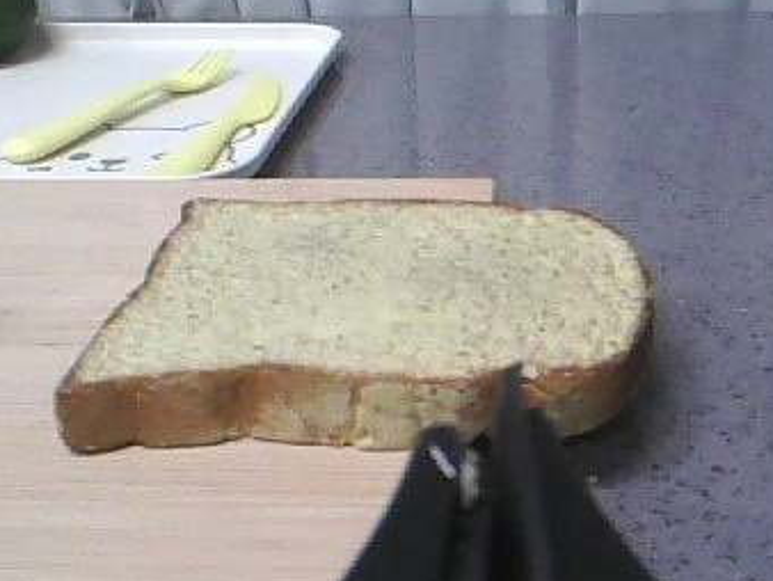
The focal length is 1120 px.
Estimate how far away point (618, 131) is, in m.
0.535
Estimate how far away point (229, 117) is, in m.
0.543
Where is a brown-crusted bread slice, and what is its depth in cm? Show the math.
Pixel: (360, 323)
Opposite edges: (104, 326), (651, 318)
Size in the image = √((651 − 104)² + (326 − 318)²) = 547 px
Actual size ≈ 14.0 cm
Distance from the camera = focal length × actual size / size in the image = 1120 × 14.0 / 547 = 28.7 cm
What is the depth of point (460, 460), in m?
0.102
